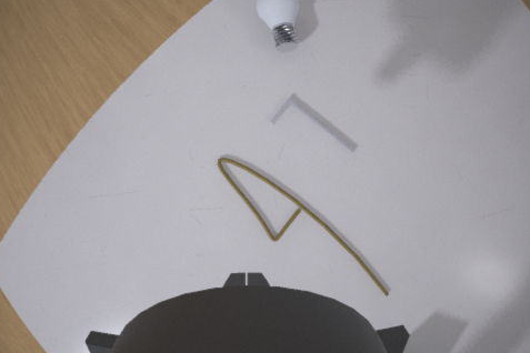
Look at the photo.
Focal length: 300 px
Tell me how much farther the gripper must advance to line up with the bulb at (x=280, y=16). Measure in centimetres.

10.1 centimetres

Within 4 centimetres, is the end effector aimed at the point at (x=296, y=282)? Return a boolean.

False

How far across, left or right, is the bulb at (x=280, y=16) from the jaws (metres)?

Right by 0.025 metres

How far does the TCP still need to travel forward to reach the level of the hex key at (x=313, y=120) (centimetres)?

10.3 centimetres

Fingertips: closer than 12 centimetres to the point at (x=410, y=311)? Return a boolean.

False

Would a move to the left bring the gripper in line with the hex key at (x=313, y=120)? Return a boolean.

False

